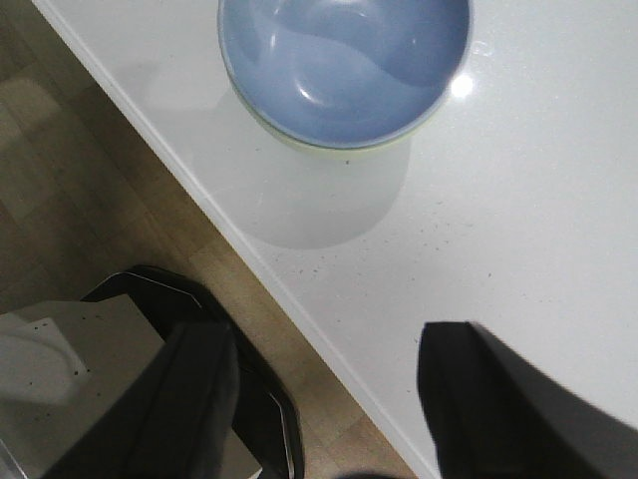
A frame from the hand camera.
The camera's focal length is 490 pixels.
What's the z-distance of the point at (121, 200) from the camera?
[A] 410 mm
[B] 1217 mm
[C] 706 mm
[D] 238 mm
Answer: [B]
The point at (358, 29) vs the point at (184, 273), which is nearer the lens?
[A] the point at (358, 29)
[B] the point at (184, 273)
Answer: [A]
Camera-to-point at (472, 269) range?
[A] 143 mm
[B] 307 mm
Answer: [B]
